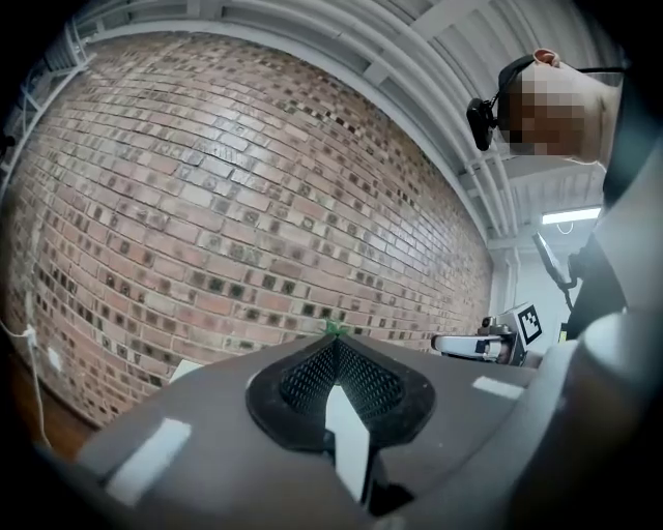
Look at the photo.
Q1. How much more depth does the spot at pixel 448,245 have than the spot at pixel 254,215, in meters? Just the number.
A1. 0.648

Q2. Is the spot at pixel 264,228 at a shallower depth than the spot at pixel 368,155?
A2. Yes.

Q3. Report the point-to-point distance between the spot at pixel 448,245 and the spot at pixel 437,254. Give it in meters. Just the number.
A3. 0.222

